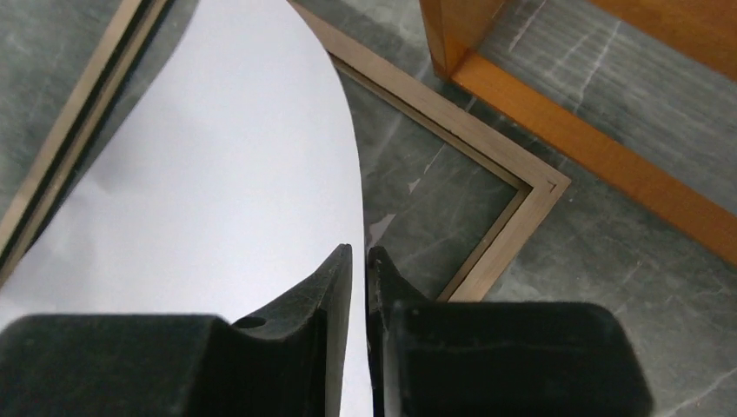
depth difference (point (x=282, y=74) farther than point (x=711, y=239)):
76 mm
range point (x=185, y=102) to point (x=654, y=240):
338 mm
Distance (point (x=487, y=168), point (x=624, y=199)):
83 mm
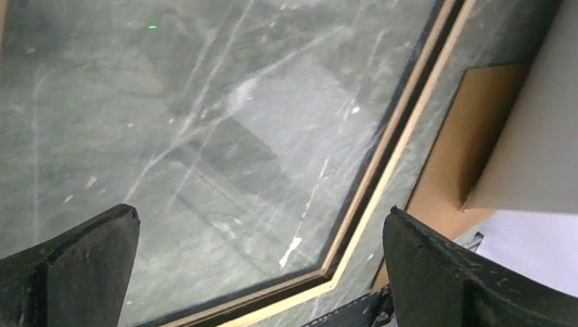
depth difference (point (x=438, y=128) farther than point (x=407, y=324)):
372 mm
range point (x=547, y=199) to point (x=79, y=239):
494 mm
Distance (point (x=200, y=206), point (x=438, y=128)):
302 mm
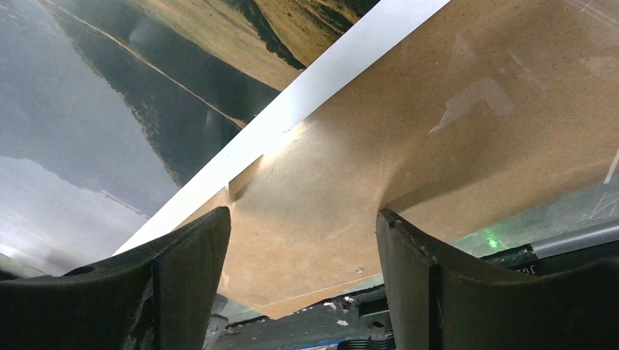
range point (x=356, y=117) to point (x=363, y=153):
17 mm
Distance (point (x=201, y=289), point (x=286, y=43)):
87 mm
